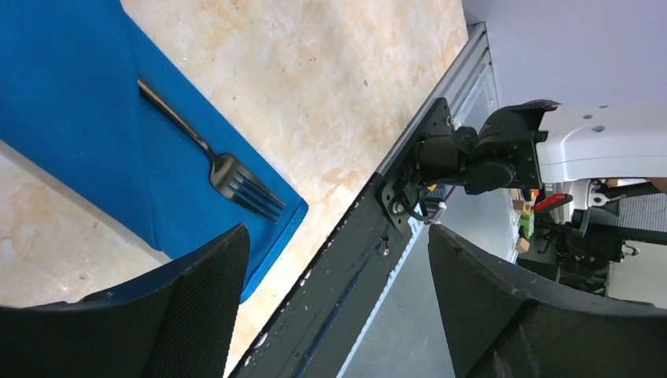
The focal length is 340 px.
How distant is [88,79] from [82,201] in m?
0.065

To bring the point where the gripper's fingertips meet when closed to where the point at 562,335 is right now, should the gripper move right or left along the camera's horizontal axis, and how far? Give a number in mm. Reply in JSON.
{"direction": "right", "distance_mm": 39}

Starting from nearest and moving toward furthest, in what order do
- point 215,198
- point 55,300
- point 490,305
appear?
point 490,305 < point 55,300 < point 215,198

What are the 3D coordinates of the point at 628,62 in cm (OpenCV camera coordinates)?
(44.0, -19.2, 51.1)

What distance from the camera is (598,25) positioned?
1.640 ft

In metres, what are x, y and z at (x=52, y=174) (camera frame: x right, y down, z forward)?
(-0.138, -0.007, 0.162)

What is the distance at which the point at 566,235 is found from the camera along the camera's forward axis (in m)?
5.182

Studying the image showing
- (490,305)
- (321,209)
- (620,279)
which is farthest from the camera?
(620,279)

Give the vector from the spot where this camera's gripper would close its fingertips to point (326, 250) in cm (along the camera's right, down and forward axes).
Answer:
(-1.2, 4.0, 18.1)

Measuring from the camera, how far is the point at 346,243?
13.83 inches

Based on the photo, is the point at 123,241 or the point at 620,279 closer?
the point at 123,241

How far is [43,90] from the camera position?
147 millimetres

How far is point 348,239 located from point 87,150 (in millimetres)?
242

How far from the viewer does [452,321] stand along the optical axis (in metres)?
0.116

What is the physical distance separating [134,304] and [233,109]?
196 millimetres

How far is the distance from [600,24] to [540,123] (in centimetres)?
32.0

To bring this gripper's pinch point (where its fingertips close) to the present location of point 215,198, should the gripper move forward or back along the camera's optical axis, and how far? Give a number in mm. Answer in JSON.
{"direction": "forward", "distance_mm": 76}

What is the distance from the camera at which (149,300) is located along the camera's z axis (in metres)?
0.072

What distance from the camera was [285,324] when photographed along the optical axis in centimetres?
29.7

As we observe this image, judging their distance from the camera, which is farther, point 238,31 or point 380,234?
point 380,234

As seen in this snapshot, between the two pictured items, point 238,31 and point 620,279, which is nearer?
point 238,31

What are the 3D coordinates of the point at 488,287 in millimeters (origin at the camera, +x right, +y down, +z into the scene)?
(39, 26, 89)

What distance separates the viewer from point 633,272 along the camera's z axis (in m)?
4.515

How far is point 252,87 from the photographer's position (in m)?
0.253

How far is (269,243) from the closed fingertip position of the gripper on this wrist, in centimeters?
11.1

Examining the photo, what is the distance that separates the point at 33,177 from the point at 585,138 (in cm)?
38.1

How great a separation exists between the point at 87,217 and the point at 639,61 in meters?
0.699
